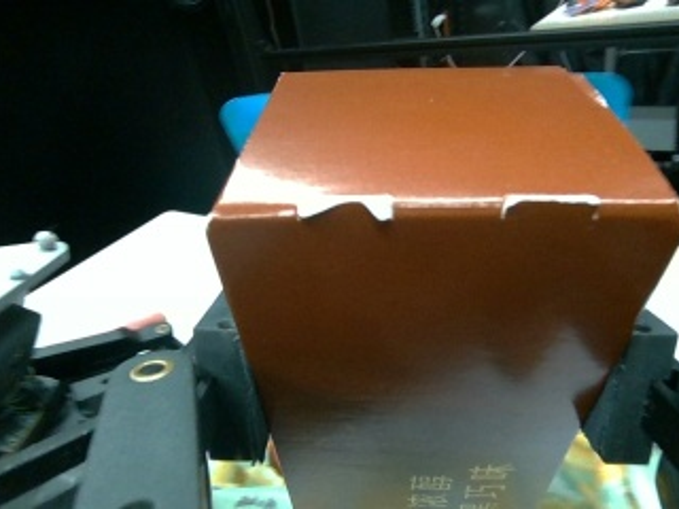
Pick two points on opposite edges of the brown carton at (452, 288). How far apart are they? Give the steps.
Physical span: about 5.8 cm
Endpoints: (225, 288), (652, 288)
Span in pixels = 652 - 225 = 427 px
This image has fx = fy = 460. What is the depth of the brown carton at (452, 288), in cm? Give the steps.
Distance from the camera = focal length * physical span / span in pixels = 460 * 5.8 / 427 = 6.2 cm
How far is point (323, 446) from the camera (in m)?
0.088
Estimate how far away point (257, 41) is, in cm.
145.9
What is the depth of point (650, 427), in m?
0.076
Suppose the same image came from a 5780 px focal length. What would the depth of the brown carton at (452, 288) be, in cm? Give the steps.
Distance from the camera = focal length * physical span / span in pixels = 5780 * 5.8 / 427 = 78.5 cm
